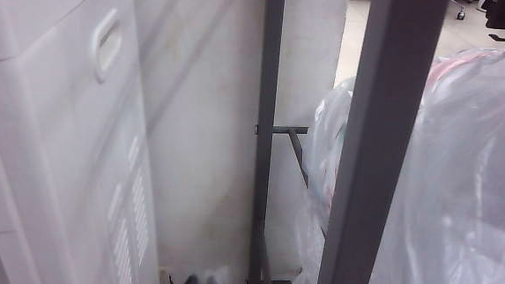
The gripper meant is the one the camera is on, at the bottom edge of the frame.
**Which side of the fingers is the dark metal rack at pixel (379,125) on, and how far over?
A) 6.3 cm to the right
B) 6.3 cm to the left**
A

**What is the projected distance from the fingertips to the dark metal rack at pixel (379,125) along the approach direction?
A) 7.2 cm
B) 40.8 cm
C) 22.8 cm
D) 12.8 cm**
A

